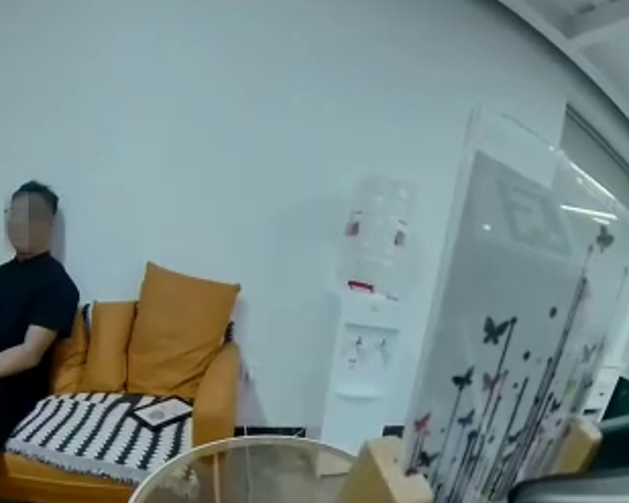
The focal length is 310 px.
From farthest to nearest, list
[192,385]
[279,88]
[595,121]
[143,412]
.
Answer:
[595,121]
[279,88]
[192,385]
[143,412]

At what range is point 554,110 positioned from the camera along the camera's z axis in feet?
5.302

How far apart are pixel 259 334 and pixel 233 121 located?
904 millimetres

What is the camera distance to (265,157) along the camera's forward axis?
53.95 inches

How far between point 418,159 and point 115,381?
1.564 meters

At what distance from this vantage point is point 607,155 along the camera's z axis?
1880 millimetres

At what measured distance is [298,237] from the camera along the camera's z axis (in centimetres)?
138.8

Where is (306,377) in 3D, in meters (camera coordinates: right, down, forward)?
(-0.056, 0.580, 1.379)

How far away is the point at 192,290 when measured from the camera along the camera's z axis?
122.9 centimetres

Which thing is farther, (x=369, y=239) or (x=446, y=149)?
(x=446, y=149)

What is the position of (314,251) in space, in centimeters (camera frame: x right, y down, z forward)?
(-0.1, -0.1, 139.6)

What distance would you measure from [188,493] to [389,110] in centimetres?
164.5

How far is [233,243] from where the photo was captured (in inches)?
52.96

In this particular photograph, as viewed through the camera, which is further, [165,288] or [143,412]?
[165,288]

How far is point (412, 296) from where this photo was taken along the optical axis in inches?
57.41

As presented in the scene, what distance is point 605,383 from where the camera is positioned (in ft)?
4.006

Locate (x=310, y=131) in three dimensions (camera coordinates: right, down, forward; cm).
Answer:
(-2.9, -51.7, 139.6)

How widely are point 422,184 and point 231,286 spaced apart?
3.204 ft

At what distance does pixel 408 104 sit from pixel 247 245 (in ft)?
3.198

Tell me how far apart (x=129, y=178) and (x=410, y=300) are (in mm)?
1343

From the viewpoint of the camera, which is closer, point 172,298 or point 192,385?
point 192,385

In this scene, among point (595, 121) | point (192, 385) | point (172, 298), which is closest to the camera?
point (192, 385)

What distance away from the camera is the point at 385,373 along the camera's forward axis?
45.37 inches
